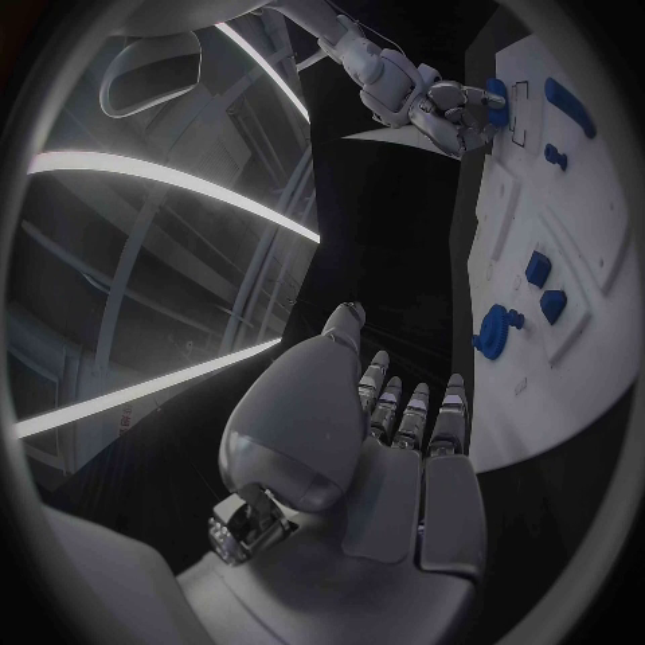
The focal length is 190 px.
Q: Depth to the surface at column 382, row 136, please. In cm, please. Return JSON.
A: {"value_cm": 88.6}
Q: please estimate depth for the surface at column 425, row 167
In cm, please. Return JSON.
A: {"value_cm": 87.8}
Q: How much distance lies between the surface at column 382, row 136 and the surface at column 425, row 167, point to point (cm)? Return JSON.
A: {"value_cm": 31.5}
